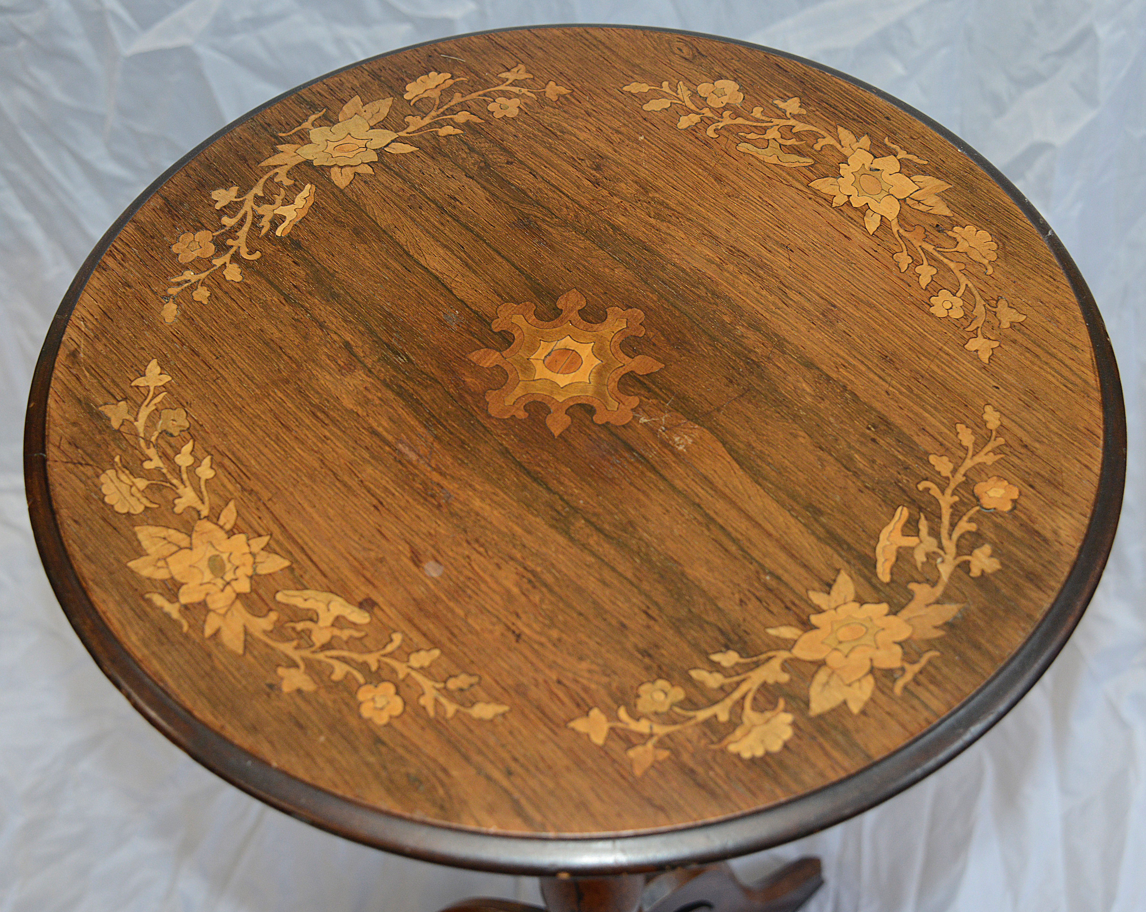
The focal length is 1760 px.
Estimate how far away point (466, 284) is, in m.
0.852
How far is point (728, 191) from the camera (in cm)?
88.9
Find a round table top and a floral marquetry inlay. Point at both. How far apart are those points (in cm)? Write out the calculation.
Round table top: at (580, 453), depth ≈ 78.8 cm
Floral marquetry inlay: at (833, 629), depth ≈ 72.9 cm
Difference in the image plane ≈ 12.8 cm
Depth difference = 78.8 - 72.9 = 5.9 cm
Total distance = sqrt(difference in the image plane^2 + depth difference^2) = sqrt(12.8^2 + 5.9^2) = 14.1 cm
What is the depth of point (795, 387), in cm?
80.5
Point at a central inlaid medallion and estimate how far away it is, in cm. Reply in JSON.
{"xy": [564, 361], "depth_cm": 82.5}
